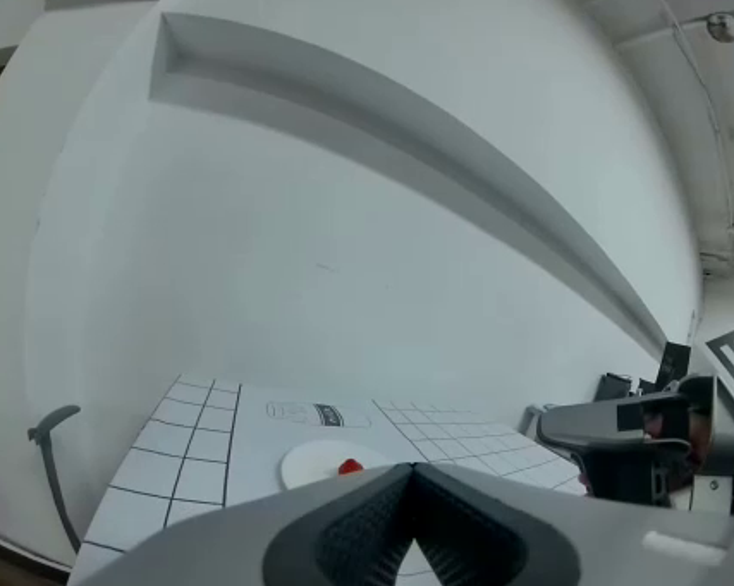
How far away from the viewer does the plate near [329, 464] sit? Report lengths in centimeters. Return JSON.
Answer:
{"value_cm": 30}
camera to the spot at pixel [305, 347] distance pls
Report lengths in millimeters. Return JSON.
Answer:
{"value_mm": 586}
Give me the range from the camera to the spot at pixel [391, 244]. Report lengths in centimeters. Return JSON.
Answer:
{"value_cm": 63}
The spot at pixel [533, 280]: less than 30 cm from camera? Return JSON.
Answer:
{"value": false}
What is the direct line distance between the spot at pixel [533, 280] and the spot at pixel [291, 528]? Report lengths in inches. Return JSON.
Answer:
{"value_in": 37}
